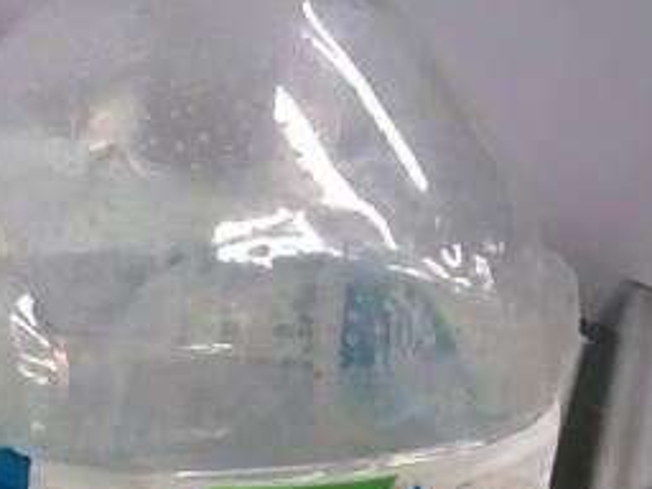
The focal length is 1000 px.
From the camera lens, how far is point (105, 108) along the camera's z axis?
87mm

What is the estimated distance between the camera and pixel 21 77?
9.2 cm

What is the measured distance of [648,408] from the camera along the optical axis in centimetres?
69.9

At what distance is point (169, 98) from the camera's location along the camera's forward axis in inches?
3.43

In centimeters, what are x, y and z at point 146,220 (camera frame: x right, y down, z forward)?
(-1.5, -0.2, 8.1)

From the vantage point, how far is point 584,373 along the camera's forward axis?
28.55 inches

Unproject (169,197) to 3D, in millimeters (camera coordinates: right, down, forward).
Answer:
(-13, -4, 83)

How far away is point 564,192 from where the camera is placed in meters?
0.764

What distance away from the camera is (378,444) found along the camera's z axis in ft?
0.272

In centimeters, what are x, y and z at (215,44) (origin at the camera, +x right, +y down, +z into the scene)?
(-1.0, -1.7, 9.0)

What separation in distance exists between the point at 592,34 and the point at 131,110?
0.645m

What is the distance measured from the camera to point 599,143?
0.733 m

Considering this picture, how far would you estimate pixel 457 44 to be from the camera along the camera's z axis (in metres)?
0.724
